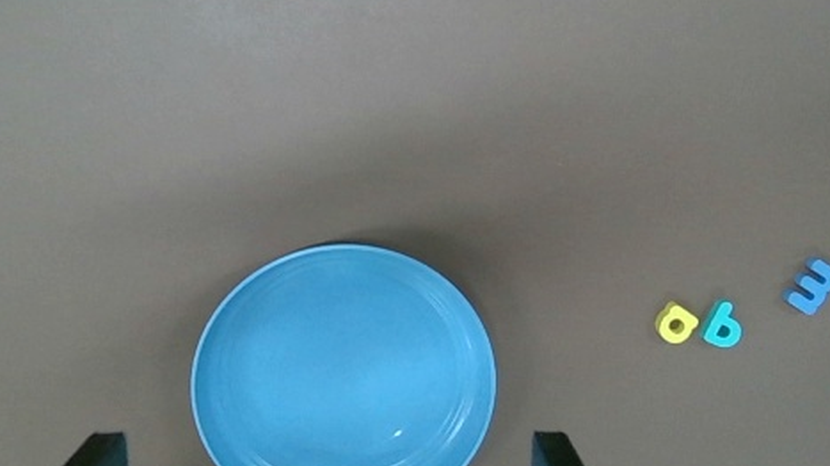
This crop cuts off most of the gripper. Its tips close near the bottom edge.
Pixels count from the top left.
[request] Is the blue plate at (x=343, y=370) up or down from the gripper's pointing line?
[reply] Down.
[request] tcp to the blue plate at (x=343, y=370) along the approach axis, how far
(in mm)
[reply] 294 mm.
